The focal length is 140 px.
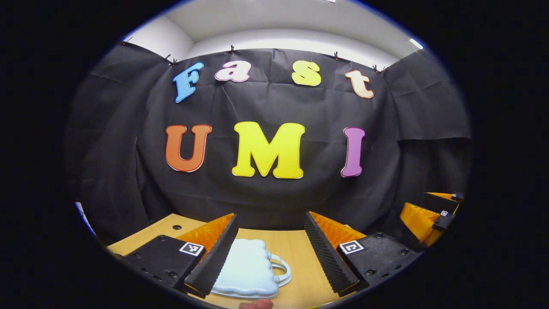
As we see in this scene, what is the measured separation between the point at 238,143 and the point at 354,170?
24.05 inches

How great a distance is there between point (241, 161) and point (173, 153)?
41.3 centimetres

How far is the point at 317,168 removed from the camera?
620 millimetres

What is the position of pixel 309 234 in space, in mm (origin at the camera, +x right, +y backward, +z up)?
(37, -114, -90)

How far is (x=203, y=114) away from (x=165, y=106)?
1.090 ft

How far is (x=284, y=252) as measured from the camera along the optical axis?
0.437 metres

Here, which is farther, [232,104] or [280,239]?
[232,104]

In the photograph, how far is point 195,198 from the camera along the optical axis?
604 mm

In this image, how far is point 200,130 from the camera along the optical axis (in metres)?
0.617

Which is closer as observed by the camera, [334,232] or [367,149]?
[334,232]

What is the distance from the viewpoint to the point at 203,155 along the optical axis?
2.014ft

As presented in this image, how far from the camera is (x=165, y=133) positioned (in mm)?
612

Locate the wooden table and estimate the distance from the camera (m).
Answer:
[300, 257], 0.393 m

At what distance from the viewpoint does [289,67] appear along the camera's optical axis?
622 millimetres

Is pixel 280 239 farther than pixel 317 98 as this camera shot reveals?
No

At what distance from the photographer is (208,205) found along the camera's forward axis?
60.7cm

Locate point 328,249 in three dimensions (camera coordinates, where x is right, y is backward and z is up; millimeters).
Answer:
(36, -64, -70)

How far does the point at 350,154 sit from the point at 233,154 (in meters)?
0.582
